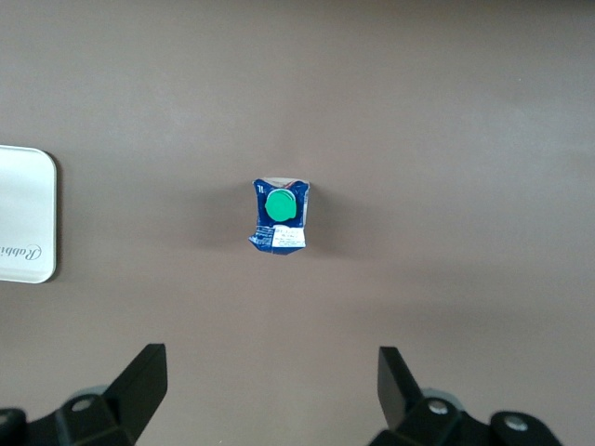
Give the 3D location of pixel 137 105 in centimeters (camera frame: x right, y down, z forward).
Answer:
(-25.5, -18.6, 55.9)

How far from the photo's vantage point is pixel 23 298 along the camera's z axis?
23.85 inches

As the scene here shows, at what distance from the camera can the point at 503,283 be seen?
591 mm

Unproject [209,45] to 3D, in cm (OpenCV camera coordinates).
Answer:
(-13.8, -27.2, 54.5)

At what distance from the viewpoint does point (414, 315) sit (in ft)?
1.972

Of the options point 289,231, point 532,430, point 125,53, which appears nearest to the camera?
point 532,430

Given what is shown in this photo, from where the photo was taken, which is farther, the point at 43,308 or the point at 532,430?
the point at 43,308

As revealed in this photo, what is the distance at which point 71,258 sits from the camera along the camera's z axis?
1.953 ft

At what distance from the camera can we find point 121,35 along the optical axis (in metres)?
0.544

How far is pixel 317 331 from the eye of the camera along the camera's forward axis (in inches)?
23.92

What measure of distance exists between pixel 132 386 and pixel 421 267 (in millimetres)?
536

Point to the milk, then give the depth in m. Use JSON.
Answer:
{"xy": [278, 216], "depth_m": 0.379}

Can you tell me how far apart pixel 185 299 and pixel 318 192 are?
28.5cm

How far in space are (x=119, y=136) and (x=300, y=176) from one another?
294 mm

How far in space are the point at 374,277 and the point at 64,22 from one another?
624 mm

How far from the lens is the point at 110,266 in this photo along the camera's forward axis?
1.956ft

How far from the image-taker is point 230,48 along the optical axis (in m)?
0.545

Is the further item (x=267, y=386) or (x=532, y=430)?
(x=267, y=386)
